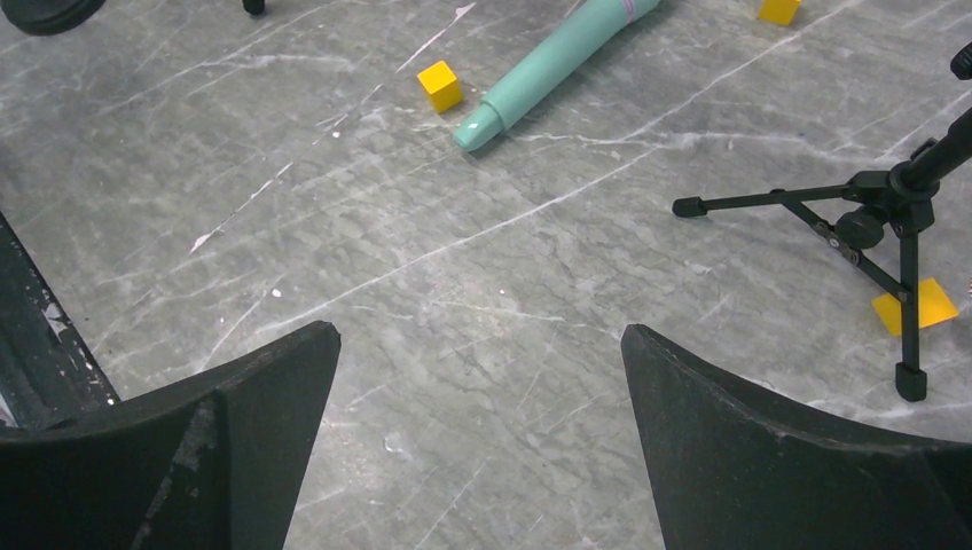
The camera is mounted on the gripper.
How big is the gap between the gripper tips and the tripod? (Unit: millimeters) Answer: 244 mm.
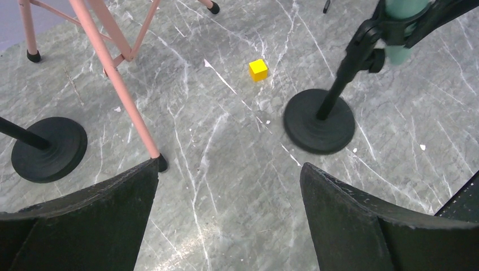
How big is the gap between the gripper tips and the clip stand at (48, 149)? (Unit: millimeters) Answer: 365 mm.
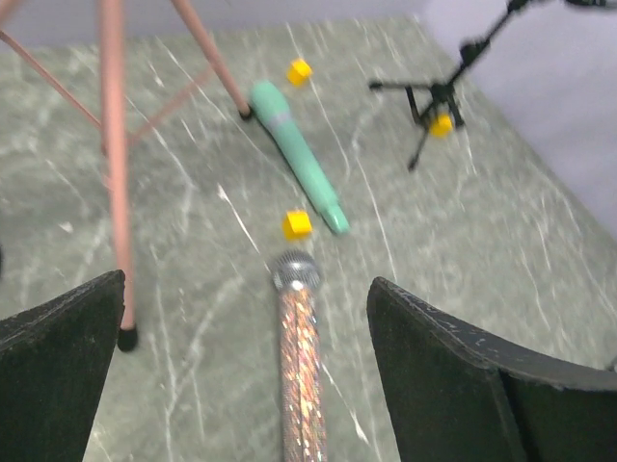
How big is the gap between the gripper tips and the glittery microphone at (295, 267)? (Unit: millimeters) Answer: 292 mm.
